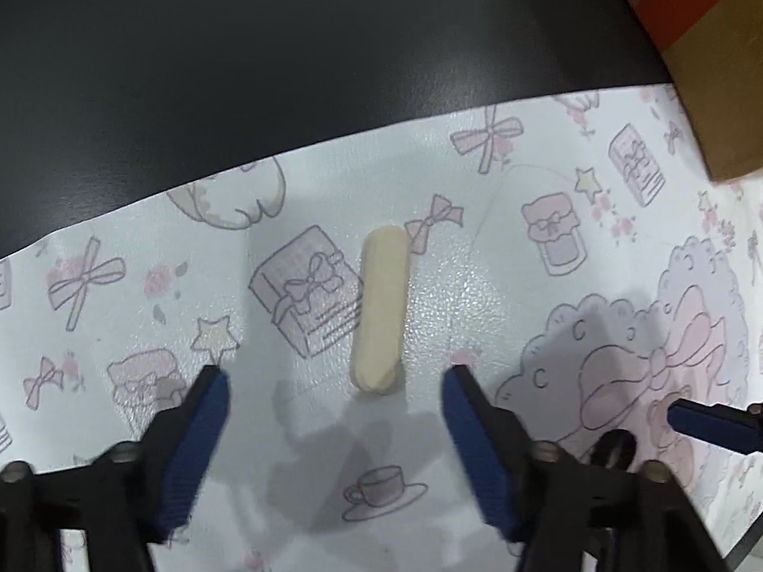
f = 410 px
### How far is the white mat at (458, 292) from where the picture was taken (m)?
0.158 meters

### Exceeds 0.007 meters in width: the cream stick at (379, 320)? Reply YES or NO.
YES

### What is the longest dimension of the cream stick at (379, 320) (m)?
0.065 meters

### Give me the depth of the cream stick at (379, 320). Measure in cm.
15.2 centimeters

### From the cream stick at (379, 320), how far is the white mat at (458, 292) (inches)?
1.4 inches

